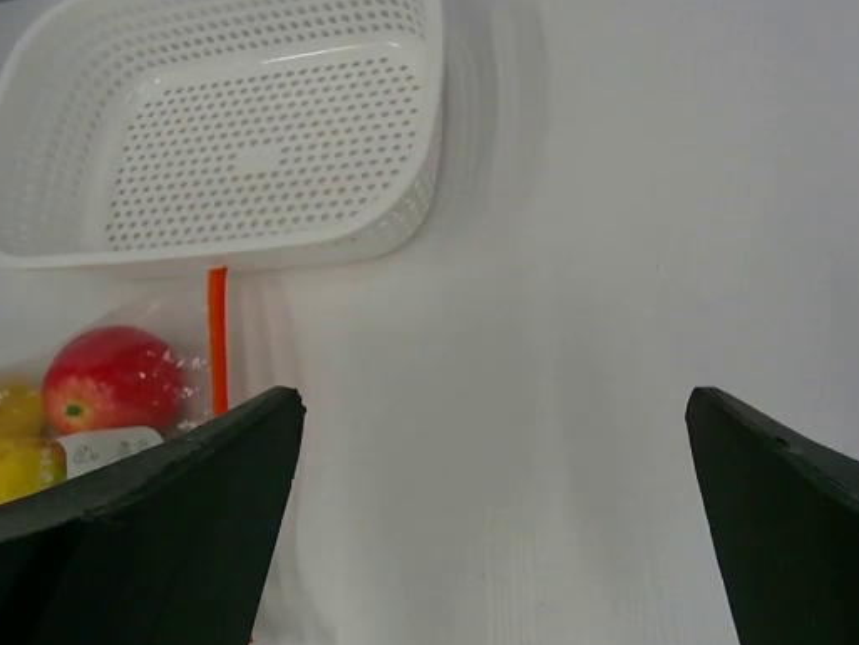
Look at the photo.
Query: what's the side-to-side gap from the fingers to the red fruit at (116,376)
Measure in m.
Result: 0.245 to the left
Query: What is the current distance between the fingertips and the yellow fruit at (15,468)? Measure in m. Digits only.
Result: 0.392
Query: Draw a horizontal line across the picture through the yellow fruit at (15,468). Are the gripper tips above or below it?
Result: above
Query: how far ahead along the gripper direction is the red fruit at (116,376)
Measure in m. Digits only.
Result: 0.154
